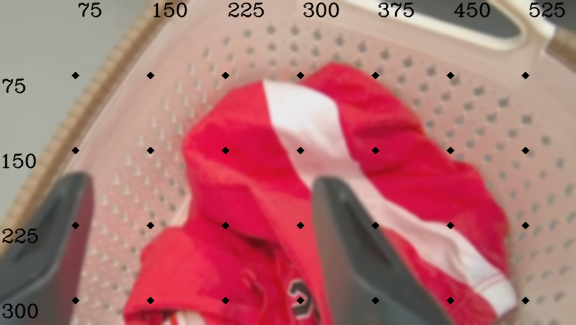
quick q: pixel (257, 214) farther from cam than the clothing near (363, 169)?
nope
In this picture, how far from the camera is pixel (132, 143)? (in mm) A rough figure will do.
278 millimeters
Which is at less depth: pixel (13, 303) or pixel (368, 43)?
pixel (13, 303)
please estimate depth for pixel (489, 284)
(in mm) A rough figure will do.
299 millimeters
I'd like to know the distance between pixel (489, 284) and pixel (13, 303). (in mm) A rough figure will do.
271 millimeters
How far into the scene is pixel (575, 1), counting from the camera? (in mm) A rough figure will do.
436 millimeters
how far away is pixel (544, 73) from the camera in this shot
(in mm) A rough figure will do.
265 millimeters
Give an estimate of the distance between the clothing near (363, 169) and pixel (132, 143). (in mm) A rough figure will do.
137 millimeters
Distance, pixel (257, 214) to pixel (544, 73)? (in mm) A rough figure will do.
147 millimeters
